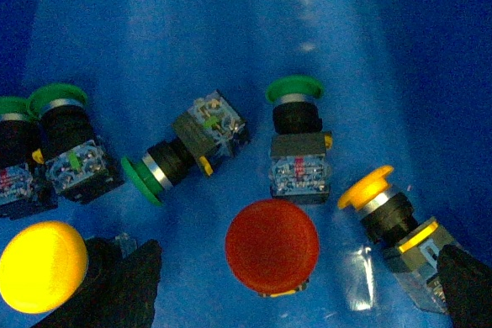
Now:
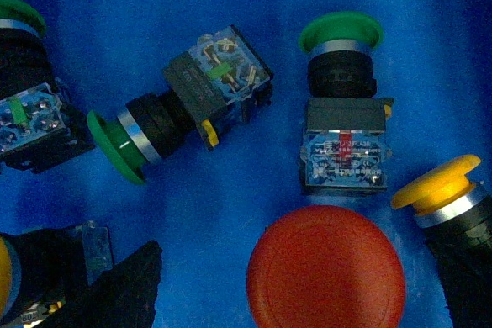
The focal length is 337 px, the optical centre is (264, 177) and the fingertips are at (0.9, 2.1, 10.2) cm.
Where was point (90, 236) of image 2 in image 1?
[125, 245]
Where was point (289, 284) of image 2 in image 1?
[247, 243]
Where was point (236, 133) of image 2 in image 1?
[226, 164]
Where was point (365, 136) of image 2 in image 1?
[312, 158]
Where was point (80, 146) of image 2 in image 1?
[115, 182]
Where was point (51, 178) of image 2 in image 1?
[95, 206]
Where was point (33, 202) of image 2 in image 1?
[81, 224]
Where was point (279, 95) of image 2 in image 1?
[257, 135]
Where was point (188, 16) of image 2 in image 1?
[188, 84]
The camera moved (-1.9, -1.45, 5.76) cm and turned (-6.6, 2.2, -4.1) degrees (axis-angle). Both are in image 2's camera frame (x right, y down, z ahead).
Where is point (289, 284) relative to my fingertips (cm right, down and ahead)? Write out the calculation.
Same point in image 1: (247, 243)
Lens distortion: small
Without the rotation = (247, 243) rotated by (6.6, -2.2, 4.1) degrees = (231, 202)
Shift in y = 202 - 284 = -82 px
Pixels from centre = 202 - 177 = 25 px
Depth = (focal length · move down - pixels from centre · move ahead) / shift = (337 · (-1.45) - 25 · 5.76) / (-82) = (-488.65 - 144) / (-82) = -632.65 / (-82) = 7.7 cm
Right of the camera = (x - centre x) · depth / focal length = (289 - 264) · 7.7 / 337 = 0.6 cm
Down from the camera = (y - centre y) · depth / focal length = (284 - 177) · 7.7 / 337 = 2.4 cm
From the fingertips = (right, down, depth) - fingertips = (0.6, 2.4, 7.7) - (0.9, 2.1, 10.2) = (-0.3, 0.3, -2.5) cm
If I closed now, would that point be between the fingertips? yes
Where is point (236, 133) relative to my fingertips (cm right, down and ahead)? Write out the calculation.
Same point in image 1: (226, 164)
Lens distortion: small
Without the rotation = (226, 164) rotated by (6.6, -2.2, 4.1) degrees = (215, 121)
Shift in x = 215 - 236 = -21 px
Pixels from centre = 215 - 264 = -49 px
Depth = (focal length · move right - pixels from centre · move ahead) / shift = (337 · (-1.9) - (-49) · 5.76) / (-21) = (-640.3 - (-282.24)) / (-21) = -358.06 / (-21) = 17.1 cm
Right of the camera = (x - centre x) · depth / focal length = (236 - 264) · 17.1 / 337 = -1.4 cm
Down from the camera = (y - centre y) · depth / focal length = (133 - 177) · 17.1 / 337 = -2.2 cm
From the fingertips = (right, down, depth) - fingertips = (-1.4, -2.2, 17.1) - (0.9, 2.1, 10.2) = (-2.3, -4.3, 6.9) cm
If I closed now, would that point be between the fingertips? no
